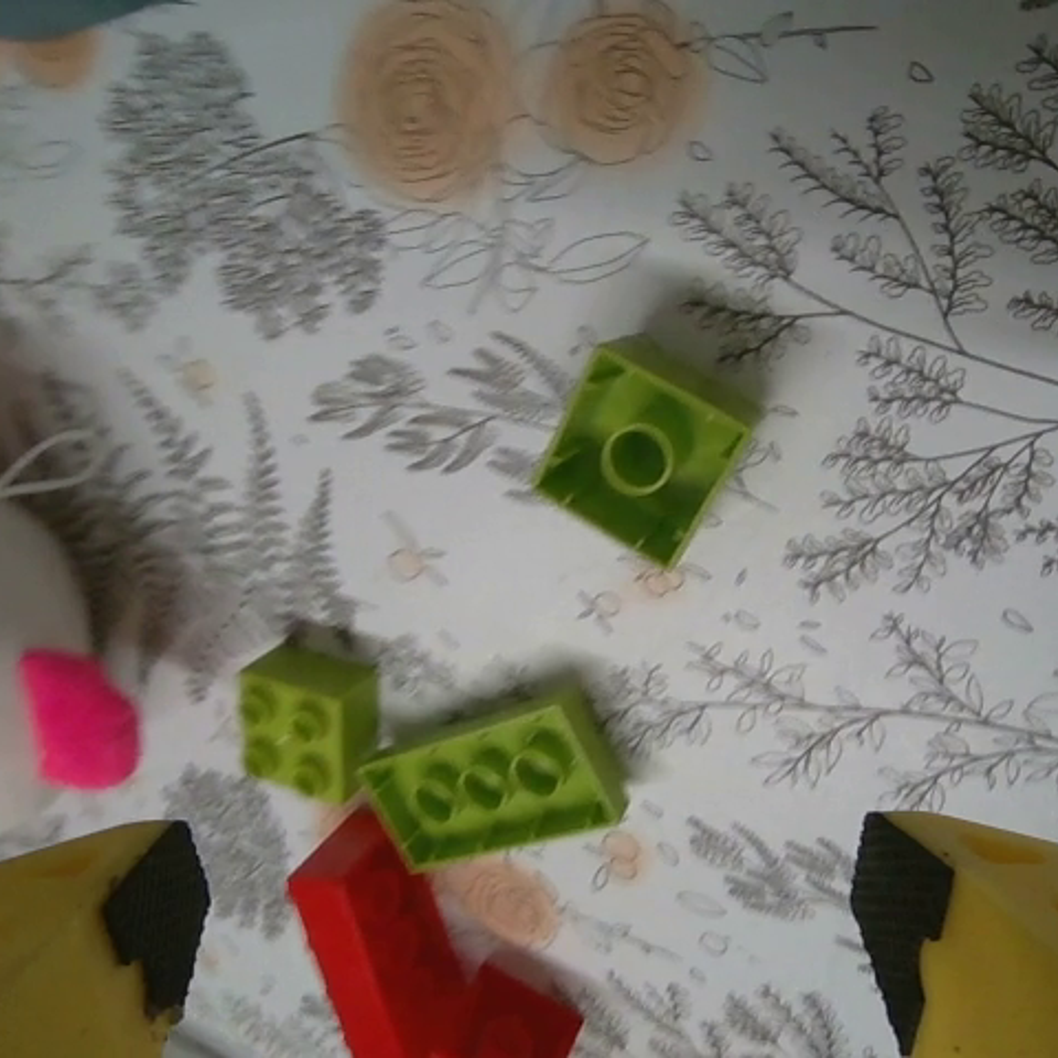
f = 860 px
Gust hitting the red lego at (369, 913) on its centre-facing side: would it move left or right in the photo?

left

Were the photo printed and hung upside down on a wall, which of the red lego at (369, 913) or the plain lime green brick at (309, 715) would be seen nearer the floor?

the plain lime green brick

